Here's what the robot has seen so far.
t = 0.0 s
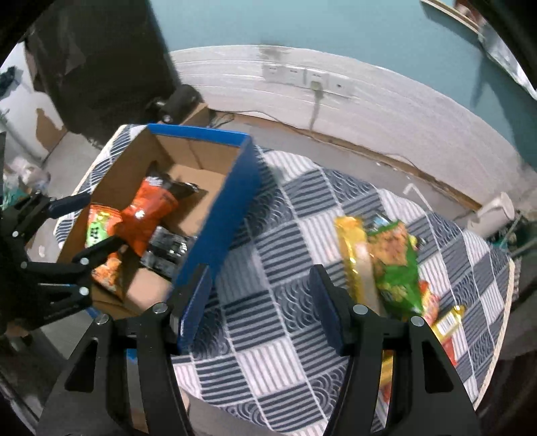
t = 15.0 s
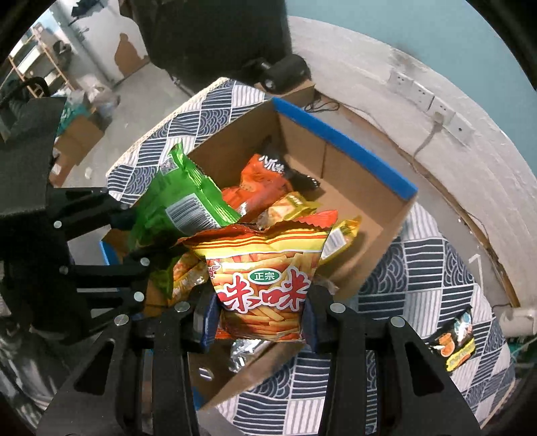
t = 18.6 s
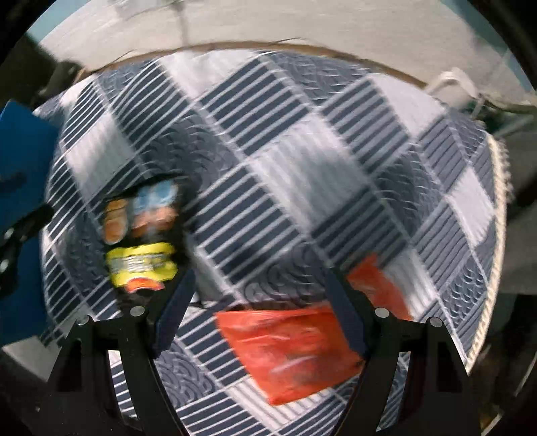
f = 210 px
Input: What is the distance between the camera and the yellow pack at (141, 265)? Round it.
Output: The depth is 13 centimetres.
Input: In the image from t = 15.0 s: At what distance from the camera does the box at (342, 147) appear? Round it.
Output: 22 centimetres from the camera.
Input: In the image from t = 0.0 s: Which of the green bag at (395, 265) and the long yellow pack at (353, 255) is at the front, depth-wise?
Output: I'd say the green bag.
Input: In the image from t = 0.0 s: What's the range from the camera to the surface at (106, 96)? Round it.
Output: Close to 58 centimetres.
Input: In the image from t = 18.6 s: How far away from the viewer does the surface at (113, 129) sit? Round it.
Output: The camera is 16 centimetres from the surface at (113, 129).
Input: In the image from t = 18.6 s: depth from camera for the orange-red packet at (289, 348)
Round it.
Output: About 13 centimetres from the camera.
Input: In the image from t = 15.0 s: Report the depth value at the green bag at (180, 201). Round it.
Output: It's 13 centimetres away.
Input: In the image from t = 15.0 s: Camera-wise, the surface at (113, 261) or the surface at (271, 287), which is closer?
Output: The surface at (271, 287) is closer to the camera.
